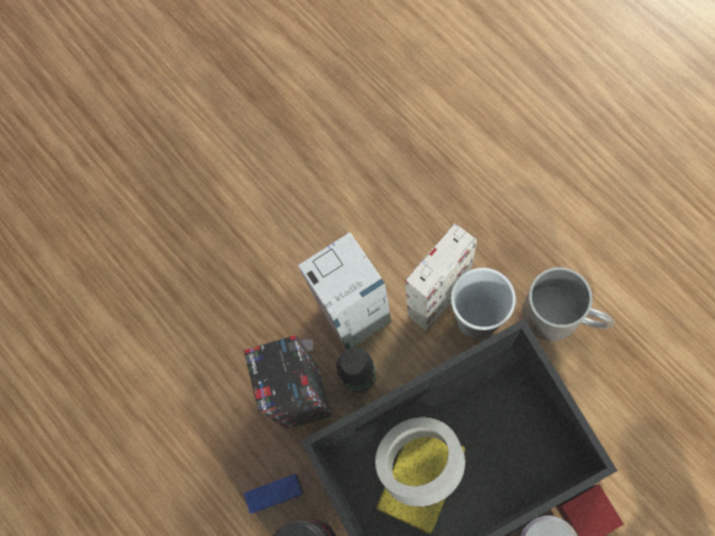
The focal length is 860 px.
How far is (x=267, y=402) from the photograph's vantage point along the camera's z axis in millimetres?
928

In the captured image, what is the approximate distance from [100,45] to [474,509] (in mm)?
870

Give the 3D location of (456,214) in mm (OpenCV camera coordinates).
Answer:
(138, -74, 1187)

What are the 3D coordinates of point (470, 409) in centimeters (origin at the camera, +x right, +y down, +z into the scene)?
(14.6, 18.3, 110.9)

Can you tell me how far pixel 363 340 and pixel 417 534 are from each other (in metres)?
0.256

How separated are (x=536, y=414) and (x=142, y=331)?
54.0 cm

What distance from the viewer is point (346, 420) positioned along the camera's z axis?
1000mm

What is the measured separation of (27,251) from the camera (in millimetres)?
1220

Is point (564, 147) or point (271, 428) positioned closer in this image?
point (271, 428)

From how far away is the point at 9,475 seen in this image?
44.59 inches

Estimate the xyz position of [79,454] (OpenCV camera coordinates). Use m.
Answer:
(-0.369, 0.248, 1.133)

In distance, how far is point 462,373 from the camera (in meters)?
1.121

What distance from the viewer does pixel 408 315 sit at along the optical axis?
3.753 ft

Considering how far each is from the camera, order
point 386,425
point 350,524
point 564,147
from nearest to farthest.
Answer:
point 350,524 < point 386,425 < point 564,147

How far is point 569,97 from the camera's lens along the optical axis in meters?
1.223

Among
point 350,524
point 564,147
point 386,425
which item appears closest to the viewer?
point 350,524

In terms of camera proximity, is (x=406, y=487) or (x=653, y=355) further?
(x=653, y=355)

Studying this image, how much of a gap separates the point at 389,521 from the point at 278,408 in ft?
0.805

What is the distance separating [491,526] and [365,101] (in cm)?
61.1

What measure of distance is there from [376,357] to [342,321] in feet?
0.535

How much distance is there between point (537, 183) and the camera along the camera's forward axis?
1190mm

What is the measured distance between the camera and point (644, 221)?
1164 mm
